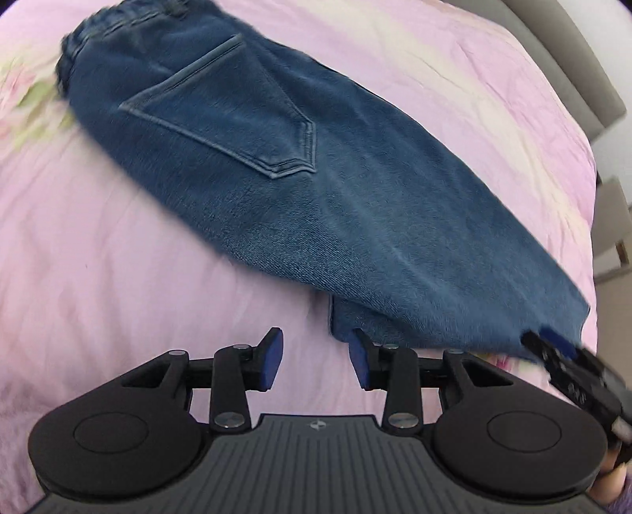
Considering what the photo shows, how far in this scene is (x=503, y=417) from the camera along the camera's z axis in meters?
0.05

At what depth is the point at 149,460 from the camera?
0.04 metres

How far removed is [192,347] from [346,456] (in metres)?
0.16

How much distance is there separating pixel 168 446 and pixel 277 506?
27 mm

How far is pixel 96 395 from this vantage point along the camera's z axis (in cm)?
5.7

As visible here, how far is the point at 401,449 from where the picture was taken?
52mm

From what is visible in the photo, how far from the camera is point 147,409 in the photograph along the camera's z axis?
0.06 meters

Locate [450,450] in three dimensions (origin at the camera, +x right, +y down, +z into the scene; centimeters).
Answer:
(2.8, 3.9, 4.8)

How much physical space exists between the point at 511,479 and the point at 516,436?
0.01 m

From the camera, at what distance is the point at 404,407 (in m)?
0.07

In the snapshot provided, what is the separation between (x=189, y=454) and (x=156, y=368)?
4.4 centimetres

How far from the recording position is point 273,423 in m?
0.06

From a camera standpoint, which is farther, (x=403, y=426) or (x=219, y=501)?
(x=403, y=426)

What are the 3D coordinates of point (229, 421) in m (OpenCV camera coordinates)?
(-0.021, 0.037, 0.061)

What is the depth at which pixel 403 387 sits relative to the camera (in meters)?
0.08

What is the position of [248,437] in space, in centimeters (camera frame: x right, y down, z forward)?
(-1.5, 3.8, 5.6)

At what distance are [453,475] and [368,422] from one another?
0.082 ft

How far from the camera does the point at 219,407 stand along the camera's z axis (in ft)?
0.21

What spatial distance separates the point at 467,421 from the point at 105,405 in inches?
3.58
